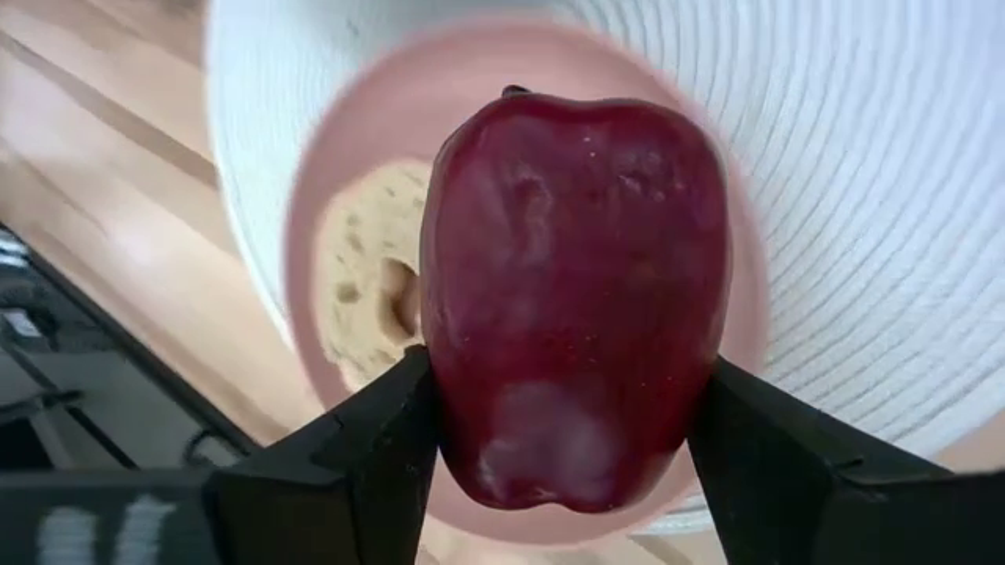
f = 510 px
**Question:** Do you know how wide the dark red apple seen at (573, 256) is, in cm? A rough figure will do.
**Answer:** 5 cm

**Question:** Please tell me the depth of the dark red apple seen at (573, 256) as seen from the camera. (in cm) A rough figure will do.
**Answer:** 8 cm

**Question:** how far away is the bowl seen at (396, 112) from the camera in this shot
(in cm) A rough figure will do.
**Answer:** 20 cm

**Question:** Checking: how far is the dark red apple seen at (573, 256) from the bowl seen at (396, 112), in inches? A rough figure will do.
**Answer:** 6 in

